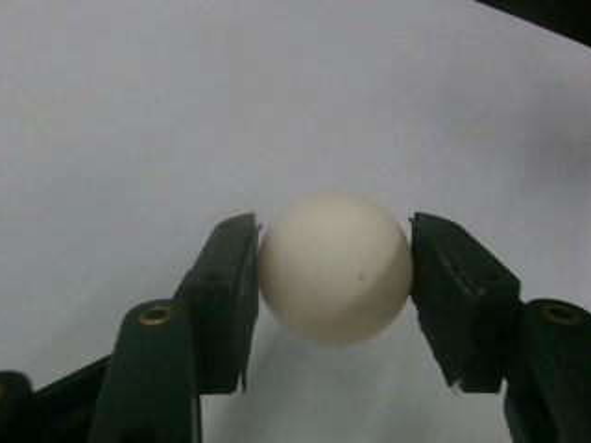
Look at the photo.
| breadth of the white ball @ x=335, y=259 | 3.3 cm |
